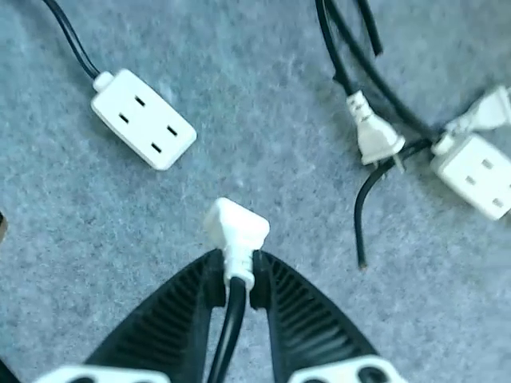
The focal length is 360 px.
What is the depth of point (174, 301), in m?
0.099
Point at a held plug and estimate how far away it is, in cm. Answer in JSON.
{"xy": [235, 226], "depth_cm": 12.9}
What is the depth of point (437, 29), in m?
0.217
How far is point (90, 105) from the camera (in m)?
0.197
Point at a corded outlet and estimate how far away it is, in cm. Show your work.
Pixel: (144, 120)
Edge pixels: (96, 77), (181, 155)
Apparent size = √((181 − 96)² + (155 − 77)²) = 115 px
Actual size ≈ 5.8 cm
Distance = focal length × actual size / apparent size = 360 × 5.8 / 115 = 18.2 cm
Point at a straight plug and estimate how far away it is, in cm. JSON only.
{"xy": [374, 136], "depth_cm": 20.1}
